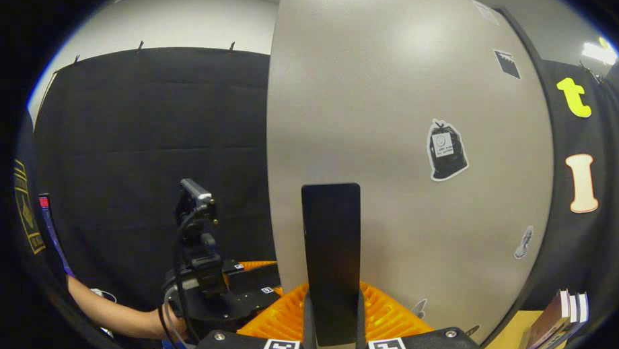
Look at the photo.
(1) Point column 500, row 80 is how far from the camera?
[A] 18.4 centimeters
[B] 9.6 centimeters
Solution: B
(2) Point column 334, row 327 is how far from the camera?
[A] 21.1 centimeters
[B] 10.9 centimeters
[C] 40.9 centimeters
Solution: B
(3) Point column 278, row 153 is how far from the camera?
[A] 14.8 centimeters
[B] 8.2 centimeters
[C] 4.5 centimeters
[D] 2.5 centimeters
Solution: A
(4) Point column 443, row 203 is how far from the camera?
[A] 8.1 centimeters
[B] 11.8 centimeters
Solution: B
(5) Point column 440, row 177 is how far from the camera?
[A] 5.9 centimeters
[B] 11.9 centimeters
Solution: B
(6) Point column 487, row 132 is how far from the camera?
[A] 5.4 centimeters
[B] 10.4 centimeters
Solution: B
